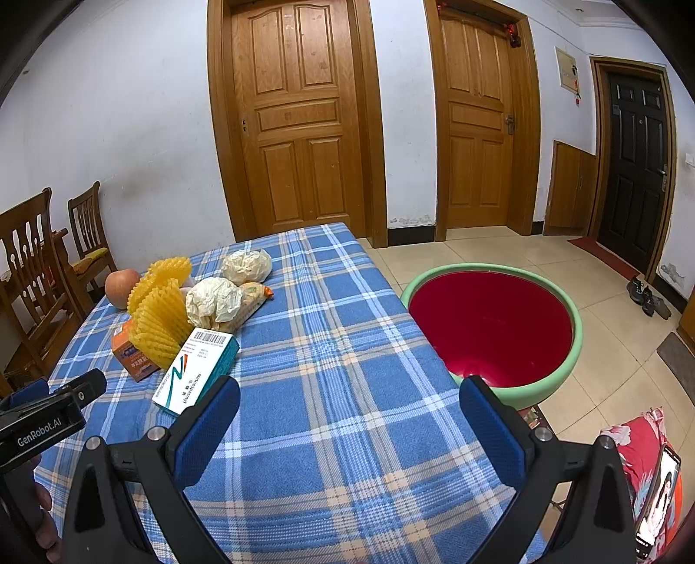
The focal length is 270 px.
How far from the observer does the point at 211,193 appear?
1375 mm

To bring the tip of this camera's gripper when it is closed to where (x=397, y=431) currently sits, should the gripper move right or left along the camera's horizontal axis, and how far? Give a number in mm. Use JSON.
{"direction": "right", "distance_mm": 33}

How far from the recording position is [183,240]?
1498 mm

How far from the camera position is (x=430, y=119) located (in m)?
1.311

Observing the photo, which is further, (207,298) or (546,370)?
(546,370)

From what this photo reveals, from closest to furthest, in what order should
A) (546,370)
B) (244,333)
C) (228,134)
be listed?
(244,333), (546,370), (228,134)

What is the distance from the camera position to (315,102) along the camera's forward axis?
4.441 feet

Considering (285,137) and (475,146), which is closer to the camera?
(285,137)

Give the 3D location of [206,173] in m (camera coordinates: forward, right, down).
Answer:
(1.298, -0.847, -0.765)

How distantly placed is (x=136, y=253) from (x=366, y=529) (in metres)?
2.080

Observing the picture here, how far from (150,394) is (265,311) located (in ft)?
0.529

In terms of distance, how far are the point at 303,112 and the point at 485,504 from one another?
6.187 feet

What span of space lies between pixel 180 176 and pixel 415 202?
4.981 feet

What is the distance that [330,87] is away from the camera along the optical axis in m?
1.301

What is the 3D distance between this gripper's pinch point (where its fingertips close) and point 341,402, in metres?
0.075

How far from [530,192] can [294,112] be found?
1.887m

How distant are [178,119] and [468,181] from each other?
208.9 centimetres

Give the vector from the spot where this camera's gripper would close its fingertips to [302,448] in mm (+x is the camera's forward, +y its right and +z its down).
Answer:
(31, -33, 63)

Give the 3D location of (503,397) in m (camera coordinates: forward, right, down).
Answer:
(0.209, 0.146, 0.090)

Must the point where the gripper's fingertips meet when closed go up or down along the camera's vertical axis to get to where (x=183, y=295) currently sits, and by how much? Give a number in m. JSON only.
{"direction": "up", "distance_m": 0.043}

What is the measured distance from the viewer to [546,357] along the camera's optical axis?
302 millimetres

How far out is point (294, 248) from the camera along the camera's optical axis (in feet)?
1.420

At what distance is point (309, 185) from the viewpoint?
65.97 inches

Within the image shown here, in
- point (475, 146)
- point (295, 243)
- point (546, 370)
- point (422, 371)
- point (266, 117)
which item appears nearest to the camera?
point (422, 371)

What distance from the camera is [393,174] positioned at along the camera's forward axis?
1500 mm

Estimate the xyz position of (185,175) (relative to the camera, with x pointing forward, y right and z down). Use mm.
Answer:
(1267, -992, -768)

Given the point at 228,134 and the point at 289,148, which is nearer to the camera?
the point at 228,134
